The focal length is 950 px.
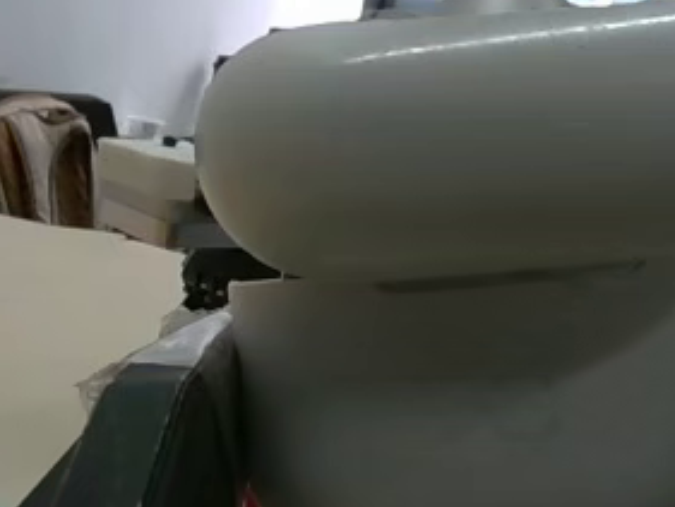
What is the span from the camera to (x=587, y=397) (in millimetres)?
83

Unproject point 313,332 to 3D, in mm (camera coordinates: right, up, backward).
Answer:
(-2, -8, -88)

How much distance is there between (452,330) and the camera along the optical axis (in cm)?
8.4

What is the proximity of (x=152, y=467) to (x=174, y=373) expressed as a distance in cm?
1.4

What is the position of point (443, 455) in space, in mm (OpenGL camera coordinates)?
(9, -18, -85)

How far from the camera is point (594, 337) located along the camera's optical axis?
8.3cm

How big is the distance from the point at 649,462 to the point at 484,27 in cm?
4.0

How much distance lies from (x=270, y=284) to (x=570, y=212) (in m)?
0.031

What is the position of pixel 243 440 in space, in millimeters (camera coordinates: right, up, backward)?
(-9, -19, -95)

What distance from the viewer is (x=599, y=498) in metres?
0.083

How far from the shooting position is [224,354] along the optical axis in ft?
0.305

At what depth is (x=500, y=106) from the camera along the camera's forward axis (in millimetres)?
73

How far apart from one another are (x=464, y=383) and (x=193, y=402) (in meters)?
0.024

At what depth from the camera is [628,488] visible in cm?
8.3

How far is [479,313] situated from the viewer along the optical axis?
0.275 feet

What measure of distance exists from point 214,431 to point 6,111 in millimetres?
1088

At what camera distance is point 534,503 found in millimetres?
84
